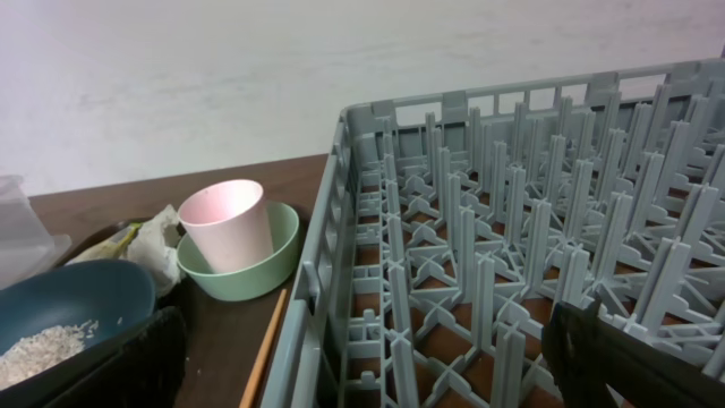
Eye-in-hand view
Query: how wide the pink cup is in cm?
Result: about 6.5 cm
